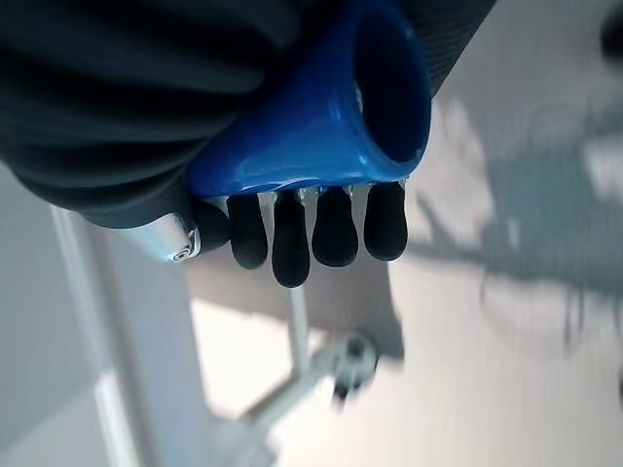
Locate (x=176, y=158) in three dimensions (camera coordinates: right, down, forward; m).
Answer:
(-0.026, -0.020, 0.068)

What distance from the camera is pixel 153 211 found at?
92 mm

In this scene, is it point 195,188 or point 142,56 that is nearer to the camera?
point 142,56

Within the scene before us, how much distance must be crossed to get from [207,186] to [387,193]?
0.074 metres

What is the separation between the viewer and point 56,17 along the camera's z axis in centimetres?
4.0

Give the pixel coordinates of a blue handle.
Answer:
[321,126]

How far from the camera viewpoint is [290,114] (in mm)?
66

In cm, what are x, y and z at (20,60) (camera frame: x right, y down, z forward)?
(-3.9, -2.6, 4.3)

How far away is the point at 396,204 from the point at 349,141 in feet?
0.247

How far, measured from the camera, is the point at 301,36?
5.9cm

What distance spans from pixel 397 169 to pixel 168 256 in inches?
3.25

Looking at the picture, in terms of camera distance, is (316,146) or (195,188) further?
(195,188)

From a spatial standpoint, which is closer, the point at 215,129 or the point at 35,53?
the point at 35,53

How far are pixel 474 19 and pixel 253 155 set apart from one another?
0.207 ft

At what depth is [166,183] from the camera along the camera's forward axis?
0.249ft

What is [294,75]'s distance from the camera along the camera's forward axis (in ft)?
0.204

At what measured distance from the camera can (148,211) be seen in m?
0.090

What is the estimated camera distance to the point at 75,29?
41 mm
